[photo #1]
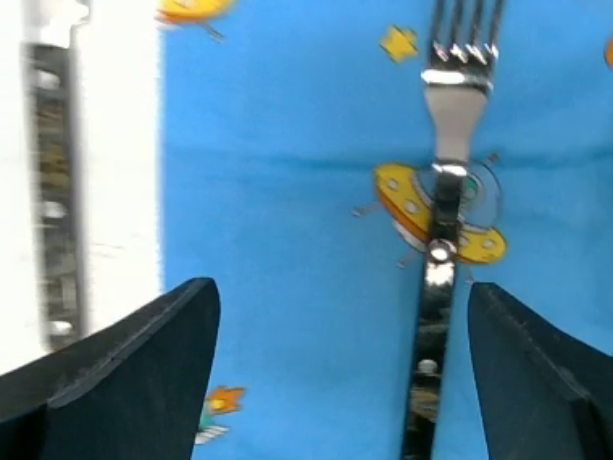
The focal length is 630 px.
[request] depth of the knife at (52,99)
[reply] 22.8 cm
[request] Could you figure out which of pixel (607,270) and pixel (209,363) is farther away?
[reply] pixel (607,270)
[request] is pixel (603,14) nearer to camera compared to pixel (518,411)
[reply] no
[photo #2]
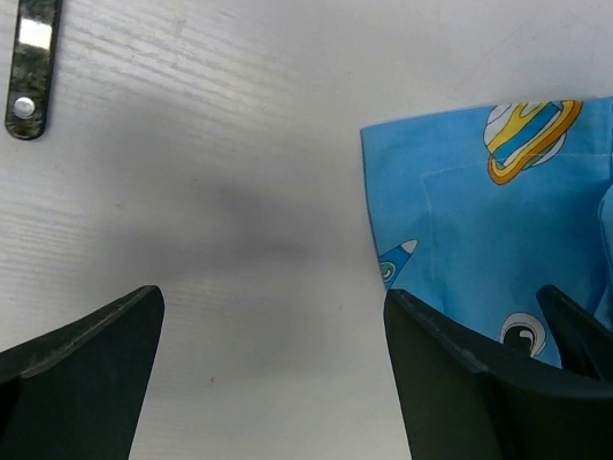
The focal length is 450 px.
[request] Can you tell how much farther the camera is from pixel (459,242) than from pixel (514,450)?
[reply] 16.7 cm
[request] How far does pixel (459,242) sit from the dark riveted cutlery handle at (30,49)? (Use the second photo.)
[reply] 20.2 cm
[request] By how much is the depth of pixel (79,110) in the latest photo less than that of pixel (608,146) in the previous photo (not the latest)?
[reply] 5.4 cm
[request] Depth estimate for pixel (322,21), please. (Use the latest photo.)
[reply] 18.7 cm
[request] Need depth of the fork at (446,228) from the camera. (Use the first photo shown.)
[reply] 22.7 cm
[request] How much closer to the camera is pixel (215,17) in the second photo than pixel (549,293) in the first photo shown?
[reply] 6.1 cm
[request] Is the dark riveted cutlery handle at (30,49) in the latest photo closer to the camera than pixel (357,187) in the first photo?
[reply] yes
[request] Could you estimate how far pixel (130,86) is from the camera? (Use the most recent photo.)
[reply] 17.0 cm
